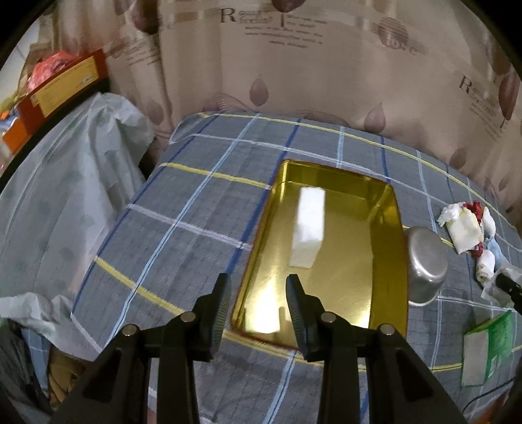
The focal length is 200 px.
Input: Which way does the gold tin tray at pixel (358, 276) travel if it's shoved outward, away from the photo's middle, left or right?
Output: right
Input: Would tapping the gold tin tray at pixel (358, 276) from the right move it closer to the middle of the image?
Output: yes
